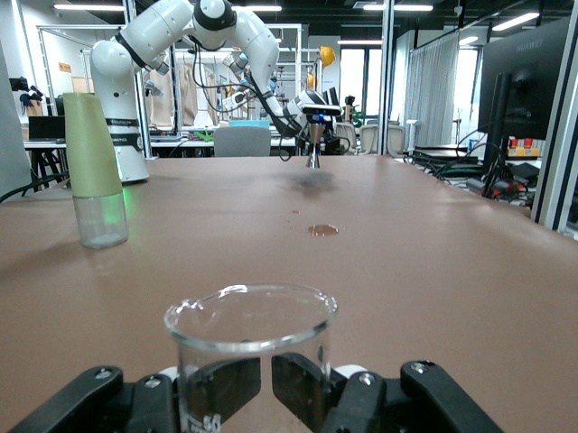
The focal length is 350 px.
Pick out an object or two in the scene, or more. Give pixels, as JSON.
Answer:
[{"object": "beaker", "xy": [248, 346]}]

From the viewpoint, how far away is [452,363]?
0.980 ft

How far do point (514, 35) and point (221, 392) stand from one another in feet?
4.536

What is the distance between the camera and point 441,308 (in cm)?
38.1

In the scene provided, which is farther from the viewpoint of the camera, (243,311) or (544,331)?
(544,331)

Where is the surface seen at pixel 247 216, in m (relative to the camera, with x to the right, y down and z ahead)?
(-0.090, -0.004, 0.730)

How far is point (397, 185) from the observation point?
40.81 inches

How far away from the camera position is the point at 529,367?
0.292 metres

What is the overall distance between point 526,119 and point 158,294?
114.4cm

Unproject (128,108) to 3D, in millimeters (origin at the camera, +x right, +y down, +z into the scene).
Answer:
(-472, -318, 1009)

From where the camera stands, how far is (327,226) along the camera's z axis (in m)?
0.660

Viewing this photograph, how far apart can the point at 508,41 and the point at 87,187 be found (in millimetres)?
1286

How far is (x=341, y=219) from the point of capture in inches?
27.76

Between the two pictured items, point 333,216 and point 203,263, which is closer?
point 203,263

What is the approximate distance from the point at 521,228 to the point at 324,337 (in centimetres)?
66.3

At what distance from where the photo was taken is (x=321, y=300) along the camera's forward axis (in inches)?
5.34

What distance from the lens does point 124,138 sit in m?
1.016

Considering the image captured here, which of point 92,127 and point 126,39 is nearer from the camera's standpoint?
point 92,127
